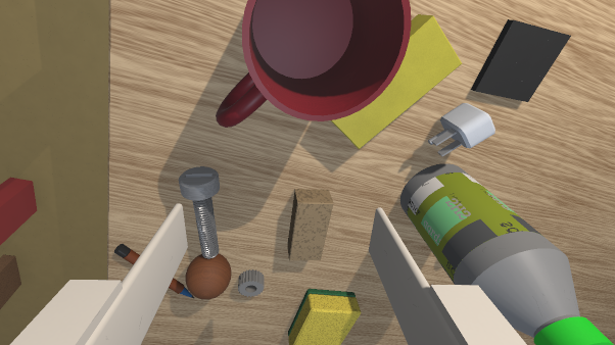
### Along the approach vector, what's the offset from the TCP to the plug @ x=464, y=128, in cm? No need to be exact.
9 cm.

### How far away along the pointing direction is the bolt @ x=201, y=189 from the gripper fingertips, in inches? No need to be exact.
3 in.

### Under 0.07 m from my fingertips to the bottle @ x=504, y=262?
No.

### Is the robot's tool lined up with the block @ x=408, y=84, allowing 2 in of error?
No.

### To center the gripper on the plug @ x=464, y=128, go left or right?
Right.

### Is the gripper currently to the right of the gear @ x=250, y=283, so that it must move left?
Yes.

